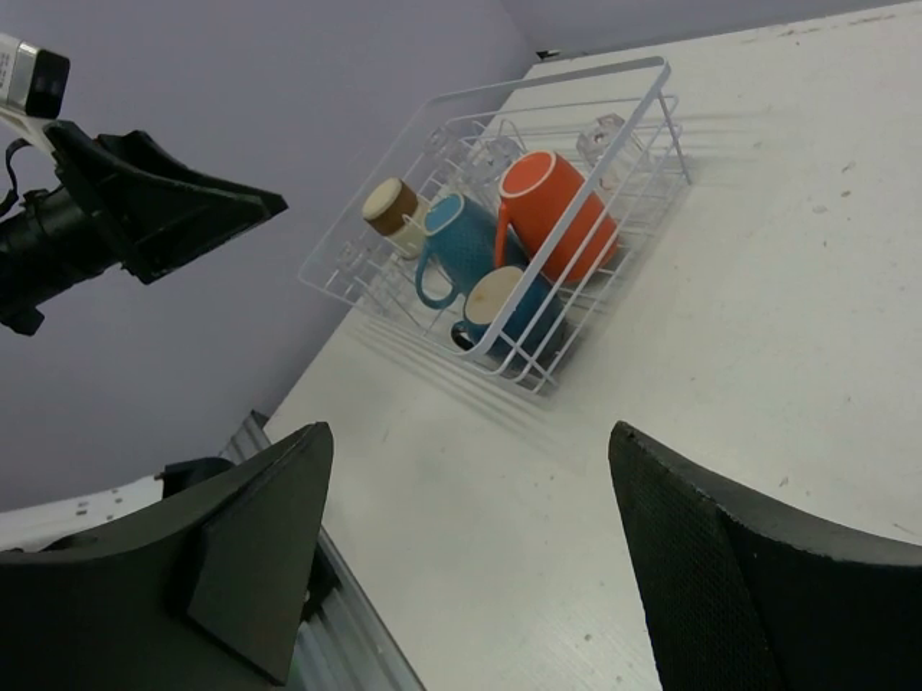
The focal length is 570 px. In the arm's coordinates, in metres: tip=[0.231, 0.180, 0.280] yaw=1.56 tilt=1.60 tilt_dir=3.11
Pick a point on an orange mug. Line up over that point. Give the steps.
Orange mug: pixel (539, 186)
Going straight down, the gripper lands at: (771, 643)
Gap right in the picture ~ -0.036 m
Gap up in the picture ~ 0.324 m
Picture right, in the arm's axes = (cos(yaw), sin(yaw)) = (cos(1.56), sin(1.56)) = (0.011, 1.000)
Picture up, in the arm's axes = (-sin(yaw), cos(yaw)) = (-1.000, 0.011)
Move = gap right * picture right + gap up * picture up = -0.036 * (0.011, 1.000) + 0.324 * (-1.000, 0.011) = (-0.324, -0.032) m
Target = tip + move = (0.231, 0.180) + (-0.324, -0.032) = (-0.093, 0.148) m
Distance to move = sqrt((-0.324)**2 + (-0.032)**2) = 0.326 m
Lined up to begin with (within 0.02 m)? 0.326 >= 0.02, so no
